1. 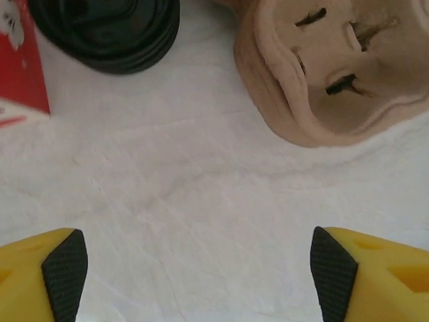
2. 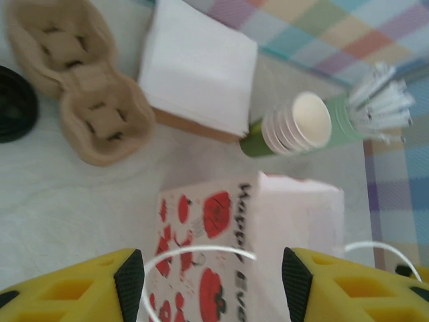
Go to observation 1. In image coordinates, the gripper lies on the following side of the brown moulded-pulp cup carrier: left.
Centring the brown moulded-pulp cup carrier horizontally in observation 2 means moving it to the right.
